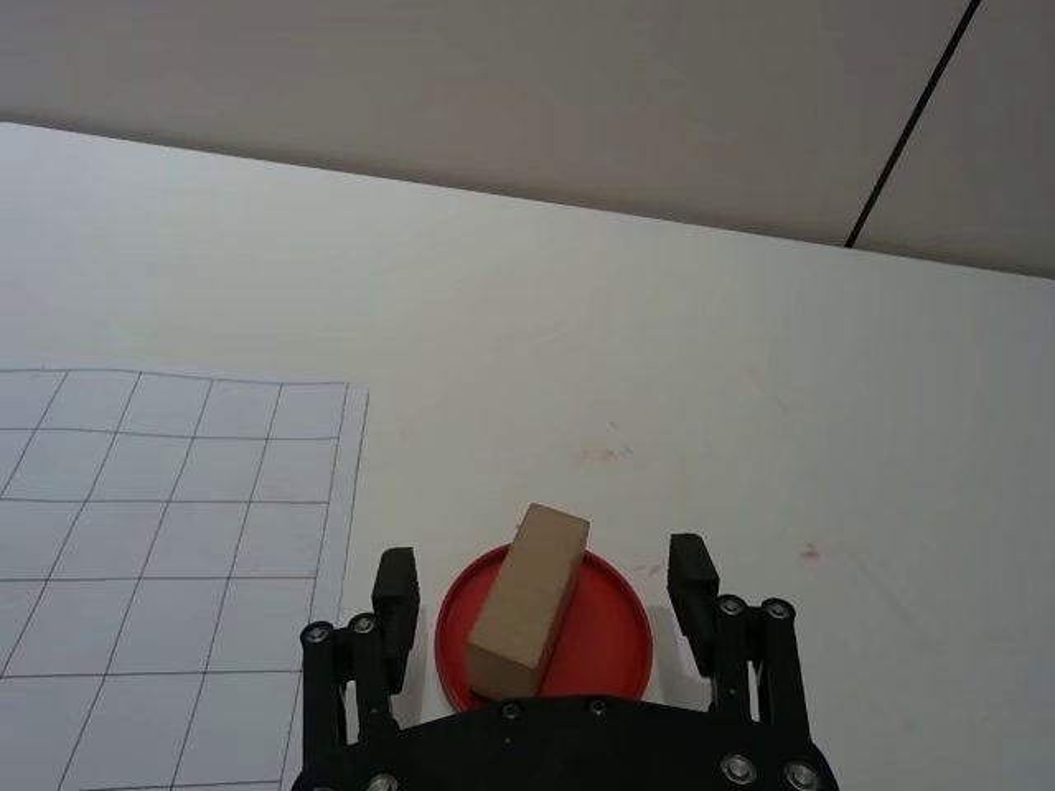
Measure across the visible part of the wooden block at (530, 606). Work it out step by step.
Actual size ≈ 2.0 cm
Edge pixels: (490, 592), (561, 617)
Apparent size = √((561 - 490)² + (617 - 592)²) = 75 px
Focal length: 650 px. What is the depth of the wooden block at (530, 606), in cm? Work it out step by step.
Distance from the camera = focal length × actual size / apparent size = 650 × 2.0 / 75 = 17.3 cm
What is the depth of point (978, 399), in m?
0.318
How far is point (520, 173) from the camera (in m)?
0.383
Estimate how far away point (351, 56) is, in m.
0.342
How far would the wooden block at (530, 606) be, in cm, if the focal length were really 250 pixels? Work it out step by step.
Distance from the camera = focal length × actual size / apparent size = 250 × 2.0 / 75 = 6.7 cm
